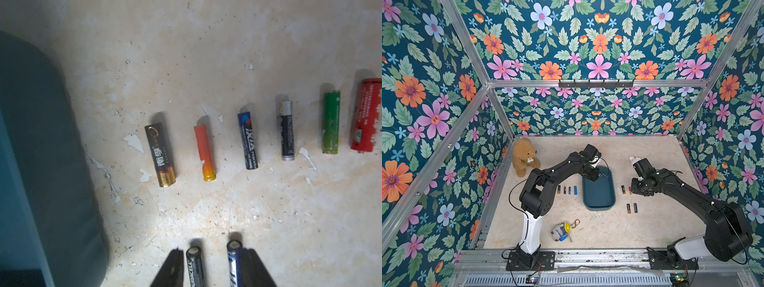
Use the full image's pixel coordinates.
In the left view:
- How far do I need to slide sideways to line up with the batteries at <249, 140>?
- Looks like 30 mm right.
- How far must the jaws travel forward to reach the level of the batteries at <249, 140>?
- About 78 mm.
